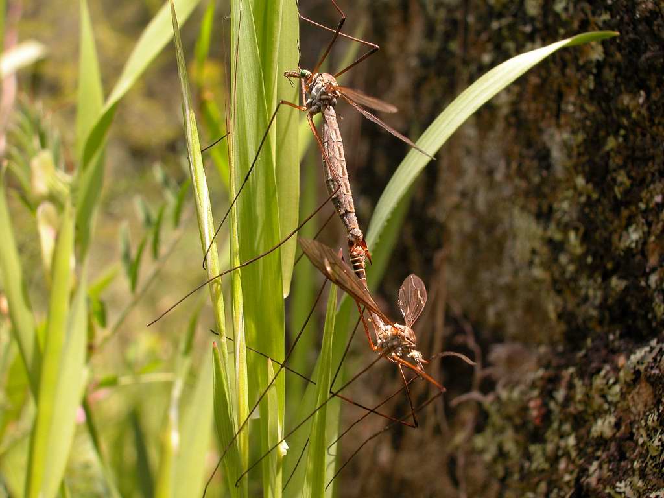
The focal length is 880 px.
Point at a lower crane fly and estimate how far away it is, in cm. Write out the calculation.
Location: (385, 342)
Opposite edges: (329, 484), (365, 283)
Size in pixels = √((365 - 329)² + (484 - 283)²) = 204 px
True size ≈ 2.2 cm
Distance from the camera = focal length × true size / size in pixels = 880 × 2.2 / 204 = 9.5 cm
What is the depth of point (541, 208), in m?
0.121
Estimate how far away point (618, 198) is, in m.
0.107
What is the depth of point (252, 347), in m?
0.089
